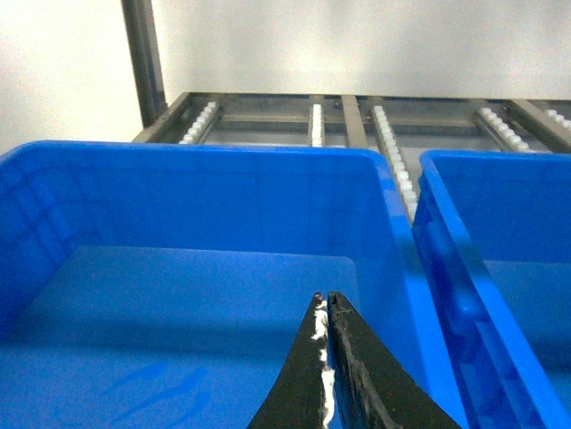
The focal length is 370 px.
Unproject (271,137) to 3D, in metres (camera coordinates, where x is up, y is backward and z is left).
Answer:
(0.214, -1.024, 0.040)

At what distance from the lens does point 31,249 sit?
43.3 centimetres

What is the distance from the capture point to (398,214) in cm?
31.6

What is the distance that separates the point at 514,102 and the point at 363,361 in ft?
3.627

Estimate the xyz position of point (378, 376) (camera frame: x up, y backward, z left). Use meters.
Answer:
(-0.031, -0.068, -0.018)

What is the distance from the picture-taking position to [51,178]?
1.459 ft

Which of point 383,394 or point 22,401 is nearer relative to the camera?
point 383,394

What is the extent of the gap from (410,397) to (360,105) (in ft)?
3.289

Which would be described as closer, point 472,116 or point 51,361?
point 51,361

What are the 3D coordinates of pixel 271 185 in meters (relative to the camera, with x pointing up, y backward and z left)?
(0.033, -0.429, 0.017)

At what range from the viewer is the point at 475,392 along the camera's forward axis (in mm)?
250

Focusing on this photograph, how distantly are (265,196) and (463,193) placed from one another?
231 mm

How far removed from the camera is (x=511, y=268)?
0.470 m

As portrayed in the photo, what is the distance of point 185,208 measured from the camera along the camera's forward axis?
1.509 ft

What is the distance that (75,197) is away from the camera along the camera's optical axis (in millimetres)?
463

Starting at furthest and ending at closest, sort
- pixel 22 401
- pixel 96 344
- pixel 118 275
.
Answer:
pixel 118 275 > pixel 96 344 > pixel 22 401

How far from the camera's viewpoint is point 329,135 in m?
1.002

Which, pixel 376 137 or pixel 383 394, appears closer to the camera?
pixel 383 394

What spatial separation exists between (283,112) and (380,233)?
74.0cm

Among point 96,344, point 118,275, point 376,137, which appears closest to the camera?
point 96,344

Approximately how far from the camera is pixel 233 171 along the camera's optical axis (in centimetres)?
42.3

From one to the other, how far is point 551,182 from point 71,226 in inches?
23.20

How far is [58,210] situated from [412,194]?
1.797 feet
